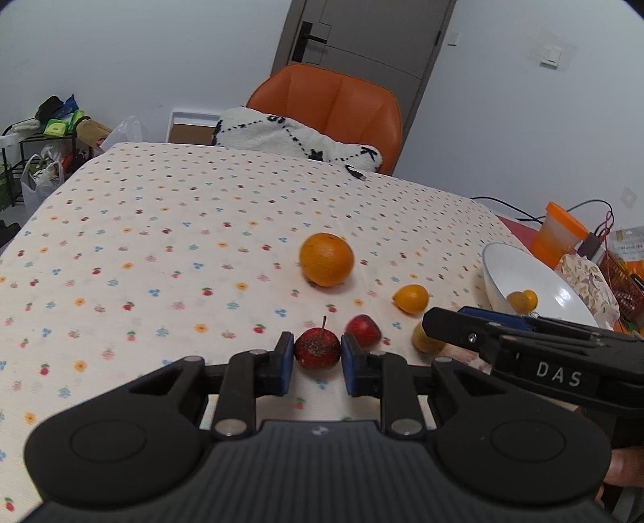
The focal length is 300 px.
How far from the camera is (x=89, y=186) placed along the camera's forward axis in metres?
0.249

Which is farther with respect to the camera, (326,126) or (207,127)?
(207,127)

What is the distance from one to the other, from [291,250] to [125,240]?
144 millimetres

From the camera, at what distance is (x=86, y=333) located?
137 millimetres

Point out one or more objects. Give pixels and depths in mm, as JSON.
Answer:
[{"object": "small dark-red stemmed fruit", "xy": [316, 348], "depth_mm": 147}, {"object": "floral tablecloth", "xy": [160, 250], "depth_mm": 212}]

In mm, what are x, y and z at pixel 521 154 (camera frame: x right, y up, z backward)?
(789, 447, -913)

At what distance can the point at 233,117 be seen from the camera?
0.731m

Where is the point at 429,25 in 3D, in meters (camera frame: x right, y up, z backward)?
(0.635, 1.408, -1.217)

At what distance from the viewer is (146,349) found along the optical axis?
0.147 meters

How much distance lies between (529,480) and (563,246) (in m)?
0.548

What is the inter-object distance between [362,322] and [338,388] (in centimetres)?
4.4

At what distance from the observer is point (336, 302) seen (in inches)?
8.78

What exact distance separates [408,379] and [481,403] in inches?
1.01

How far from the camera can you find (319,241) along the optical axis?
219 millimetres

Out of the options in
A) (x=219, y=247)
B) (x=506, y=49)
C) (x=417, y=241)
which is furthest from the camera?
(x=506, y=49)

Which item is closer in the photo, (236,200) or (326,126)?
(236,200)

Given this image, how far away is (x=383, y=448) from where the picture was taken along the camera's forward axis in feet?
0.172

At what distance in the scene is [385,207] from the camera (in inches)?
15.49
